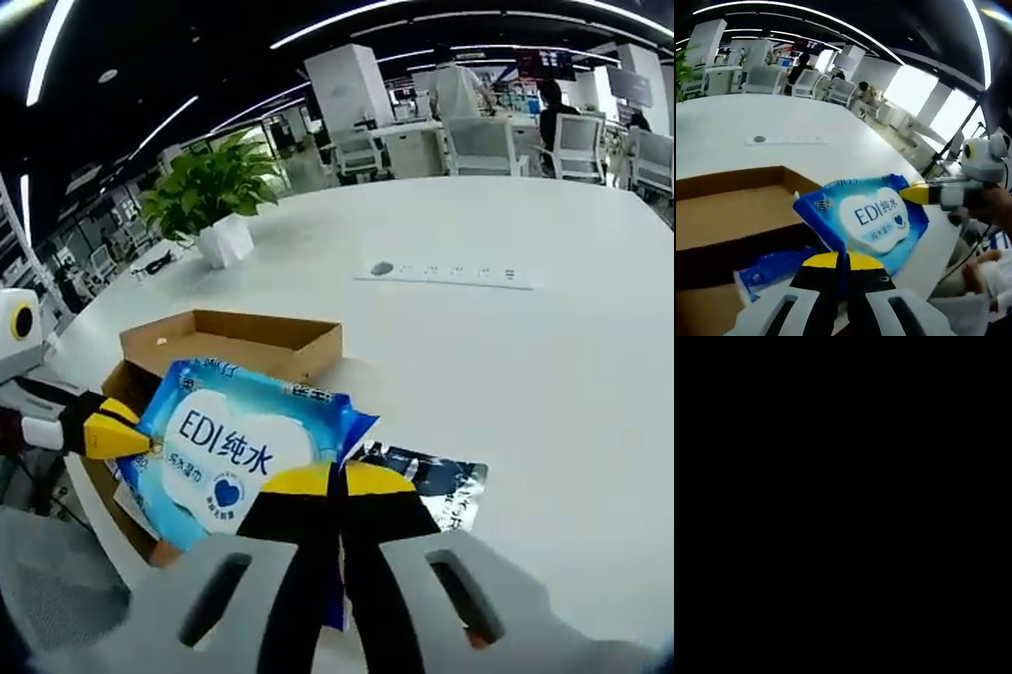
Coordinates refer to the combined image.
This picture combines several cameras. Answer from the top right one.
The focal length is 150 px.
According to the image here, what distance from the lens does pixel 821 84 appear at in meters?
3.27

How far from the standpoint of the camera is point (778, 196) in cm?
23.6

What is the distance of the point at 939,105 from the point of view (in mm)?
3402

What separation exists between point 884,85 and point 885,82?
89 mm

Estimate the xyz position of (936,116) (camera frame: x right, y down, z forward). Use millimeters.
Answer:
(2642, -1567, 3523)

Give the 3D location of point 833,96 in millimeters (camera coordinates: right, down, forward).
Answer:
(-207, -1490, 2807)

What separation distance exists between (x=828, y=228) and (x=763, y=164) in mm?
300

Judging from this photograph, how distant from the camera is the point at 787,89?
2115 millimetres

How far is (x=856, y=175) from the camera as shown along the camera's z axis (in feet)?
1.50

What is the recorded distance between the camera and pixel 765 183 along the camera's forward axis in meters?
0.27

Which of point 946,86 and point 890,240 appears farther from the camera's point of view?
point 946,86

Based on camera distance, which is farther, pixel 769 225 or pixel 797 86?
pixel 797 86

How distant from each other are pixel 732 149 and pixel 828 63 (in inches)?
240.88

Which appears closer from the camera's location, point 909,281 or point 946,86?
point 909,281

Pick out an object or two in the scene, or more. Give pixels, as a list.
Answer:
- open shoe box (717,217)

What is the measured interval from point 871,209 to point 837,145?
0.43 metres

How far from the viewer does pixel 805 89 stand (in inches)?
87.18

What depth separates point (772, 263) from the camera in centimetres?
14.3
